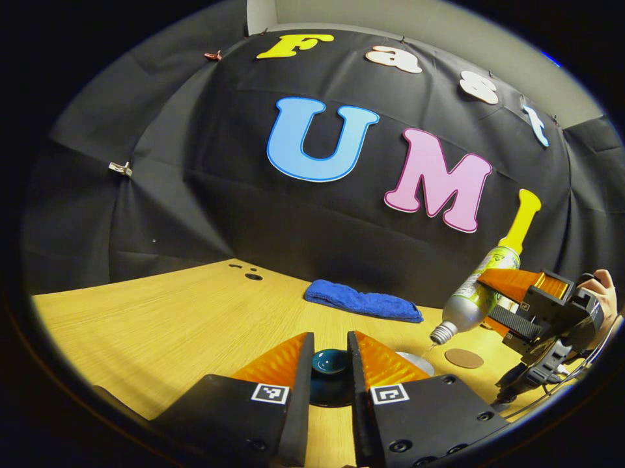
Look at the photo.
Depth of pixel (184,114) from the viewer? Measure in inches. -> 21.7 inches
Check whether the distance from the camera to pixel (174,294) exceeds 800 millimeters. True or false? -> false
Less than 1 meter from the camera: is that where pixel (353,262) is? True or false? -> true
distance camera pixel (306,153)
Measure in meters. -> 0.636 meters
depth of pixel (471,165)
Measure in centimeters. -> 57.5 centimeters
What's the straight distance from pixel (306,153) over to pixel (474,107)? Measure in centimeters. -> 80.7 centimeters
